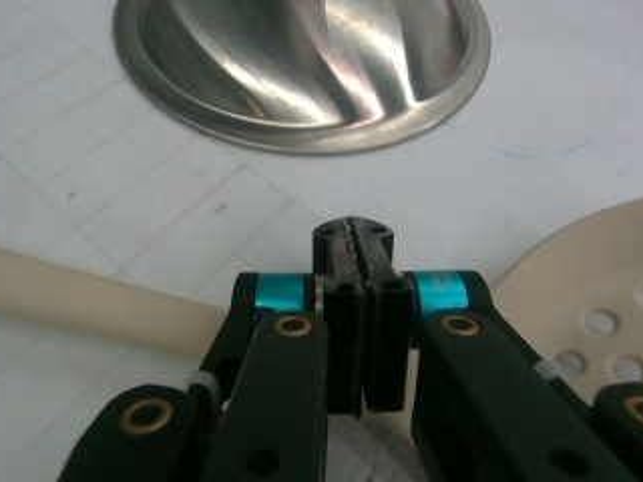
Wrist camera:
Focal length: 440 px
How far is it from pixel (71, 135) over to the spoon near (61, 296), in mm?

58

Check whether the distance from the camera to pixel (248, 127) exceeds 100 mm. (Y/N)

Y

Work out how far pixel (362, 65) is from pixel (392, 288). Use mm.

100

